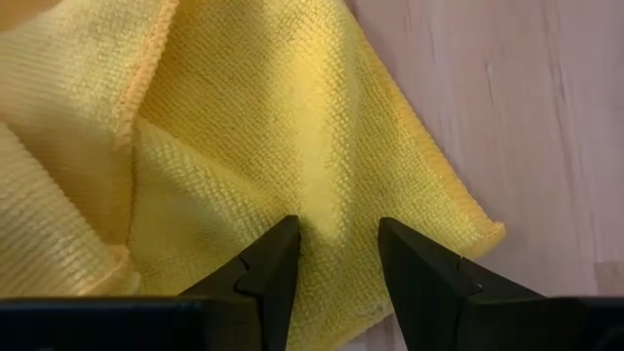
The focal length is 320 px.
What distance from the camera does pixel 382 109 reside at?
0.351ft

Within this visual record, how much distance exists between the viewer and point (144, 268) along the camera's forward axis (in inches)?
3.88

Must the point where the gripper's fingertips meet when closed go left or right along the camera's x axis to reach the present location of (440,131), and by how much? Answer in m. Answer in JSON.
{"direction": "right", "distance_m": 0.034}

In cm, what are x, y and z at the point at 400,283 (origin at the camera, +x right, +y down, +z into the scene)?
(2.4, 2.9, 8.7)

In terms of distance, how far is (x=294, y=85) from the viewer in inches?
4.11

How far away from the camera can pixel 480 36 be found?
11.6cm

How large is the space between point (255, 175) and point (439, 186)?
0.200ft

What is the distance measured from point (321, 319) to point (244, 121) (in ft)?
0.225

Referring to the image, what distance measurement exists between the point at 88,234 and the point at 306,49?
0.087m

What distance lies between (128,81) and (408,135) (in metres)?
0.092

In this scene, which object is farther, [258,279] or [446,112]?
[446,112]

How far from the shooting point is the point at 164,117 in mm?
103

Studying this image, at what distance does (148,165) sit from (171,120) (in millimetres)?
17

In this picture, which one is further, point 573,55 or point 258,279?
point 573,55

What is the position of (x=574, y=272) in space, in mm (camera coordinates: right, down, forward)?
(94, 34, 113)

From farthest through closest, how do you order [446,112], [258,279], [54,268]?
[446,112] > [54,268] > [258,279]

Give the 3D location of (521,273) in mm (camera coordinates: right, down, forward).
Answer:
(73, 34, 111)

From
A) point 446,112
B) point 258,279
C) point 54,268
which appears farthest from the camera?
point 446,112

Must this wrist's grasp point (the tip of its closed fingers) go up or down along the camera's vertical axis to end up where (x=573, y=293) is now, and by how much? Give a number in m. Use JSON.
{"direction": "down", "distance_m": 0.023}

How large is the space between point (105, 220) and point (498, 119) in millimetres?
138

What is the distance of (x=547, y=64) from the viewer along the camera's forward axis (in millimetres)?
119

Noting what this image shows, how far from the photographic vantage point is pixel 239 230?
0.099 metres

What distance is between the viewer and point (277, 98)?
0.106 m

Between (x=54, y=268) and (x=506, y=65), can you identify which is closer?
(x=54, y=268)

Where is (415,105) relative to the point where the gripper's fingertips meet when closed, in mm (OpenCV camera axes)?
(26, -45, 1)

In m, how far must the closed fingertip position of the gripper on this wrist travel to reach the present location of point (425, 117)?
0.050

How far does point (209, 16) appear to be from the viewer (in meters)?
0.106
